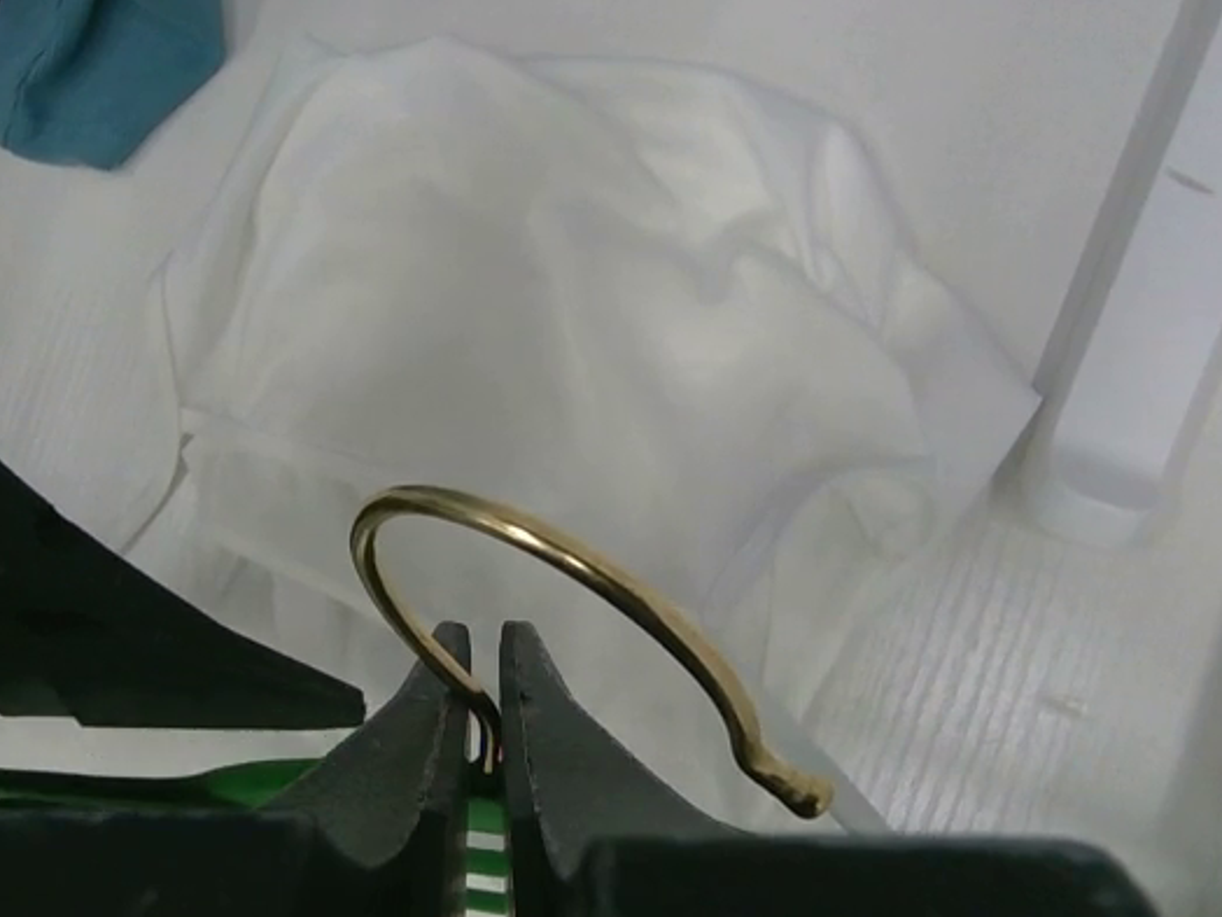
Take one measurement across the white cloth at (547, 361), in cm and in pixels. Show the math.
Actual size ≈ 28.7 cm
Edges: (152, 308), (1019, 426)
Size in the image = √((1019 - 152)² + (426 - 308)²) = 875 px
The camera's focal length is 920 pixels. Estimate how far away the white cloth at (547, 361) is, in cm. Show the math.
Depth = focal length · actual size / size in the image = 920 · 28.7 / 875 = 30.2 cm
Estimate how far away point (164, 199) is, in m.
0.330
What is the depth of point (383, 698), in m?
0.304
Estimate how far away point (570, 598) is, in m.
0.290
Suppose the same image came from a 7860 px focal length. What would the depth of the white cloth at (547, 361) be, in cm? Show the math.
Depth = focal length · actual size / size in the image = 7860 · 28.7 / 875 = 257.8 cm
